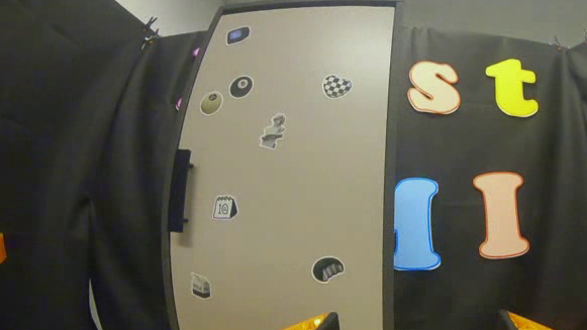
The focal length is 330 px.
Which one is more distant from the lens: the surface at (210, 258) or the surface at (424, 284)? surface at (424, 284)
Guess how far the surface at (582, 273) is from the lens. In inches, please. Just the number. 22.7
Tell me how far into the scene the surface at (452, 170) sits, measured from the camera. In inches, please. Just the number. 36.2
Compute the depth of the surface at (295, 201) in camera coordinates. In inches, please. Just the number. 19.0
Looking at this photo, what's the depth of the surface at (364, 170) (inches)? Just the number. 18.2
